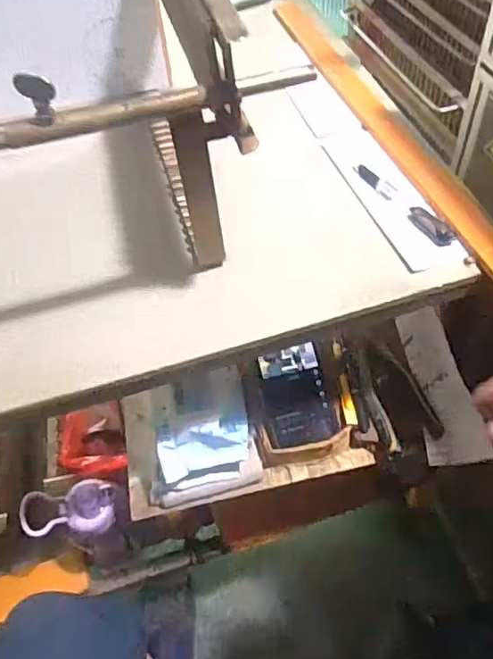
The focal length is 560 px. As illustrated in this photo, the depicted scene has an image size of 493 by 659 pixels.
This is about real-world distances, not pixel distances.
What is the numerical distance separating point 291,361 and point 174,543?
0.413 meters

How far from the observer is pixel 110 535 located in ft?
2.903

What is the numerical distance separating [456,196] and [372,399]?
0.850 ft

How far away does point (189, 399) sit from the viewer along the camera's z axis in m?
0.611

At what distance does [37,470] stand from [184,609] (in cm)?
38.4

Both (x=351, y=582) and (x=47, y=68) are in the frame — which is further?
(x=351, y=582)

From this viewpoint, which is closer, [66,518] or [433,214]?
[433,214]

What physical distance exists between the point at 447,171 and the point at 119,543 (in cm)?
71.9

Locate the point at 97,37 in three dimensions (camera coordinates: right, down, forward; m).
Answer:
(-0.172, -0.337, 0.627)

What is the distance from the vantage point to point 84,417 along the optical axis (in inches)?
35.56

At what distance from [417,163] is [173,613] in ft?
2.974

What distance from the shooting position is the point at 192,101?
0.360 meters

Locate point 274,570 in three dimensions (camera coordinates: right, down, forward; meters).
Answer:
(0.054, 0.457, 1.095)

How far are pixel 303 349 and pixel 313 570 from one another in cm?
60.7

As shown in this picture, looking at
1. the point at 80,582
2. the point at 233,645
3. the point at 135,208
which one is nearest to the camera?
the point at 135,208

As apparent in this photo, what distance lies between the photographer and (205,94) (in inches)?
13.93

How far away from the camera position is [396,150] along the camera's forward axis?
0.582 m

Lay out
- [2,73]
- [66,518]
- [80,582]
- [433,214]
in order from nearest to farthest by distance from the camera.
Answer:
[433,214]
[2,73]
[66,518]
[80,582]

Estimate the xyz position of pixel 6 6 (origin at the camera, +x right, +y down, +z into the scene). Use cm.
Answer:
(-25.8, -34.7, 58.3)

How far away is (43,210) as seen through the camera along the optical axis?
27.20 inches

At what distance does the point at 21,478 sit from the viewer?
925mm

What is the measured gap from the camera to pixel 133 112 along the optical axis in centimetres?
35.0

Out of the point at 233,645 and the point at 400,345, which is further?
the point at 233,645
